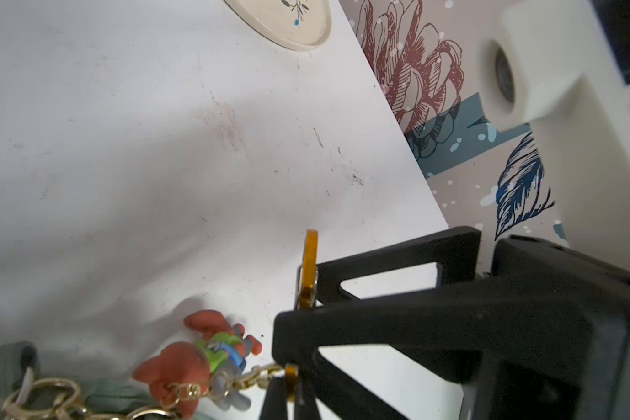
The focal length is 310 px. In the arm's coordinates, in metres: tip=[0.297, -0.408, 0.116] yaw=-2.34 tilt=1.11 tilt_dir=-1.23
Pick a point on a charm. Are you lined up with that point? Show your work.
Charm: pixel (196, 370)
Spot straight below the gripper: (204, 390)
Error right in the image ≈ -0.005 m
Error up in the image ≈ 0.008 m
Image right, in the arm's axes = (cos(yaw), sin(yaw)) = (cos(-2.34), sin(-2.34)) = (-0.696, -0.718)
Image up, in the arm's axes = (-sin(yaw), cos(yaw)) = (0.718, -0.696)
Move = error right * image right + error up * image up = -0.005 * (-0.696, -0.718) + 0.008 * (0.718, -0.696) = (0.009, -0.002) m
New position = tip + move = (0.297, -0.408) + (0.009, -0.002) = (0.306, -0.410) m
Length of the move = sqrt(0.009^2 + (-0.002)^2) = 0.009 m
Lined up (within 0.02 m)? 0.009 < 0.02, so yes
